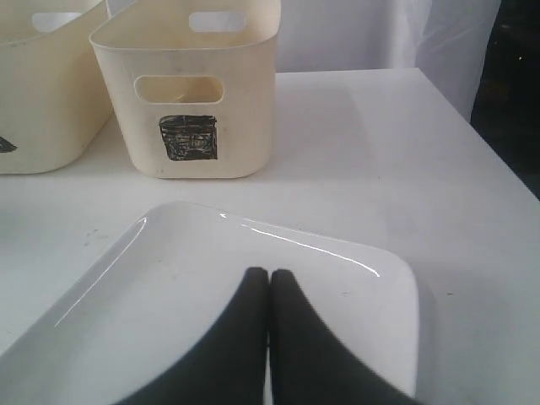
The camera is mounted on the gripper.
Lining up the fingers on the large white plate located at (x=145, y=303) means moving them 0.09 meters to the left and 0.13 meters down.
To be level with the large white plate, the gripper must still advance 0.17 meters.
